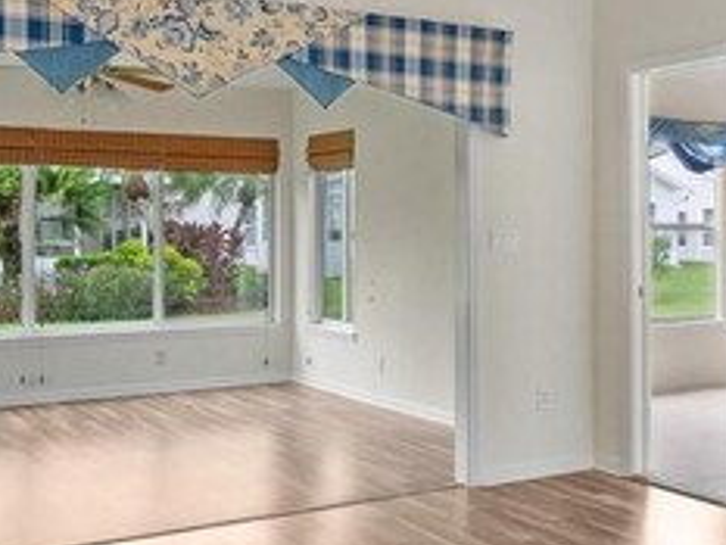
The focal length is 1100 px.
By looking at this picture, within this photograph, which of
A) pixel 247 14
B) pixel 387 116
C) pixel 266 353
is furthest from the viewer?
pixel 266 353

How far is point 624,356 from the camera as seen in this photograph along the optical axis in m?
5.73

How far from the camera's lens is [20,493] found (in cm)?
597

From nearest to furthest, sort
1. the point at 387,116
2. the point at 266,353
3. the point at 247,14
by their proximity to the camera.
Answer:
the point at 247,14 → the point at 387,116 → the point at 266,353

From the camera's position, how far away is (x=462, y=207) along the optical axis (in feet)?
18.6

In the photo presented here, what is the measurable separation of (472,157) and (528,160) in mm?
329

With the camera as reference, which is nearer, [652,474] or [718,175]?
[652,474]

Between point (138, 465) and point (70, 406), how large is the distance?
236 centimetres

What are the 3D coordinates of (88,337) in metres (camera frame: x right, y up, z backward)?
(-1.99, -0.47, -8.98)

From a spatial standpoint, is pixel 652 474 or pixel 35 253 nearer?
pixel 652 474

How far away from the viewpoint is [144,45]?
4852 mm

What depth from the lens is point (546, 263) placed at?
582 centimetres

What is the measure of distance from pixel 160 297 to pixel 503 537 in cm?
511

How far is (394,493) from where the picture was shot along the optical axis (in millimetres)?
5602

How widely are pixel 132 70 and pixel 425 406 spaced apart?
120 inches

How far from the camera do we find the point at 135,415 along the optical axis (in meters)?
8.17

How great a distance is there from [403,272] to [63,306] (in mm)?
2839

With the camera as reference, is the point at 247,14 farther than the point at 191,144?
No

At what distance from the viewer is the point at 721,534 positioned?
462 cm

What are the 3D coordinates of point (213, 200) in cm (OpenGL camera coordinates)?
(-118, 61, -954)

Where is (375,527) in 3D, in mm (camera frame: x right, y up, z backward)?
(78, -1119, -5032)

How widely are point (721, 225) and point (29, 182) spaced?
5369 mm

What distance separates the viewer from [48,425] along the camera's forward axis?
313 inches
